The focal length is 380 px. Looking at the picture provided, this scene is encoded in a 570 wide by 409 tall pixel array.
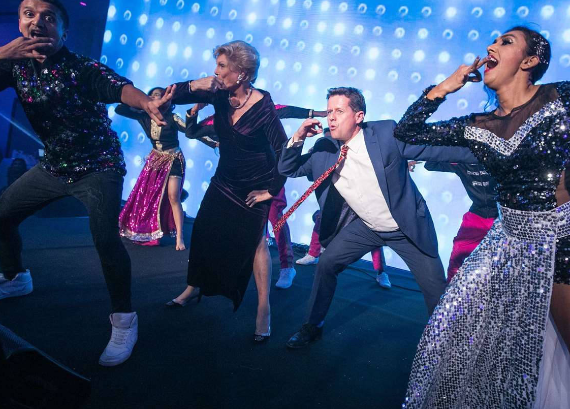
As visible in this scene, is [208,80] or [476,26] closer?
[208,80]

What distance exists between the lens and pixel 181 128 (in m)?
5.24

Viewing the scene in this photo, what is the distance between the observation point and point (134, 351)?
239cm

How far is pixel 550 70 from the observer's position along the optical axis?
14.0ft

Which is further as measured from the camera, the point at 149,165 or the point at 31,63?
the point at 149,165

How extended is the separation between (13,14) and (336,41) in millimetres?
8321

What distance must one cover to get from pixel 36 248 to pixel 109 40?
4803mm

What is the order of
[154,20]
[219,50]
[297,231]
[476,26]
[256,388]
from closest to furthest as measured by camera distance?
[256,388], [219,50], [476,26], [297,231], [154,20]

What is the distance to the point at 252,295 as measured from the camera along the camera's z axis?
355 centimetres

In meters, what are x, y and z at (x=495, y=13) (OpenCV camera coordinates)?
(2.64, -2.40, 4.49)

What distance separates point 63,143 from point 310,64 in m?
4.04

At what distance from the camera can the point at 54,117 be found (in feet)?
7.63

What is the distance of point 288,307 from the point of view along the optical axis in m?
3.37

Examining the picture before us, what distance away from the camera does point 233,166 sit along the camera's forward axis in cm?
273

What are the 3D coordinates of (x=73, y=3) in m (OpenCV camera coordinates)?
(-4.33, -4.17, 8.14)

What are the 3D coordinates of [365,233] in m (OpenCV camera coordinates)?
(0.54, 0.19, 2.56)

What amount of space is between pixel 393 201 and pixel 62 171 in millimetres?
1978

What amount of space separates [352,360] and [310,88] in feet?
13.6

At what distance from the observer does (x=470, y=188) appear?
3228mm

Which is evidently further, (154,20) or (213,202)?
(154,20)

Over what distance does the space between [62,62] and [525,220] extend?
8.19 ft

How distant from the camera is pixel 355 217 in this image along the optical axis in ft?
8.84

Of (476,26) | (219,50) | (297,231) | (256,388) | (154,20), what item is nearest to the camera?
(256,388)
